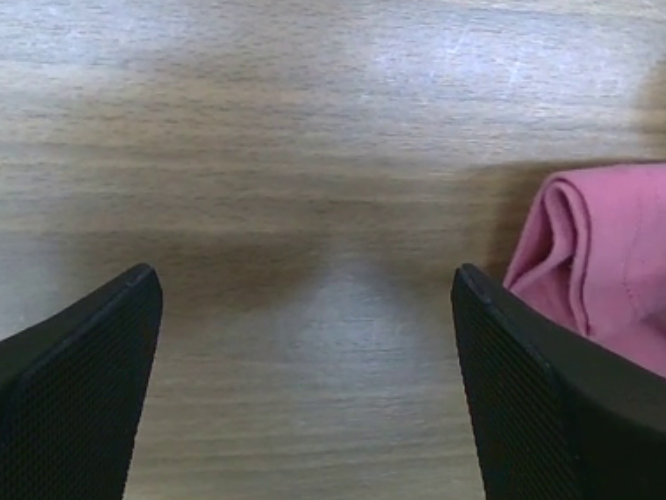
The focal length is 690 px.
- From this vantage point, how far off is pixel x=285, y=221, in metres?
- Pixel x=285, y=221 sits 0.190 metres from the camera.
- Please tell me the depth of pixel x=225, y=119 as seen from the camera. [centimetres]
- Pixel x=225, y=119 sits 18.0 centimetres from the camera.
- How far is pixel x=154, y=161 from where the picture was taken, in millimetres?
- Pixel x=154, y=161 is at a depth of 178 millimetres.
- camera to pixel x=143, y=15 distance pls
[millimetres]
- From the viewpoint of this photo, pixel x=143, y=15 is 169 millimetres away.
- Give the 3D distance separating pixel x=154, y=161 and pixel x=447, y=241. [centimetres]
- The direct distance between pixel x=154, y=161 and pixel x=447, y=241 works out to 8.6 centimetres.
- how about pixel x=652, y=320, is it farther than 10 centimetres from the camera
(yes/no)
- yes
